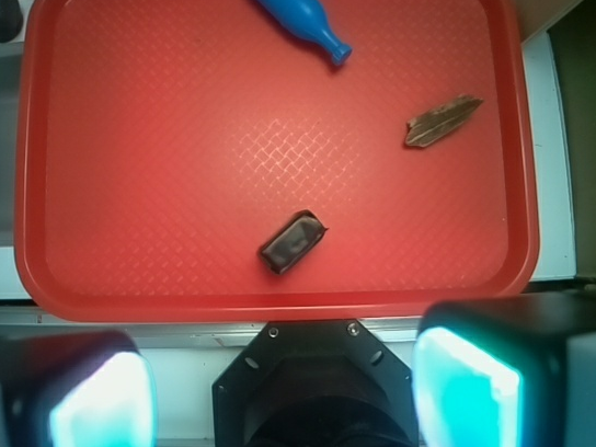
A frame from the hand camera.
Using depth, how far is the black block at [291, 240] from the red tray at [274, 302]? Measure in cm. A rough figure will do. 6cm
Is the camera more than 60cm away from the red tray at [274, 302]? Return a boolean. false
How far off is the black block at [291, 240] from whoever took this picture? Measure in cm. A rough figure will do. 24cm
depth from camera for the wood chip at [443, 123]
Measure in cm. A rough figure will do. 29cm
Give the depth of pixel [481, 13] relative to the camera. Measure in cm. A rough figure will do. 30cm
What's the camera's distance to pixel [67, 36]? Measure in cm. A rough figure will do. 28cm
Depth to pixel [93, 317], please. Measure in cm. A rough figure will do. 26cm
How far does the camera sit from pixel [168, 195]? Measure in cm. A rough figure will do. 28cm
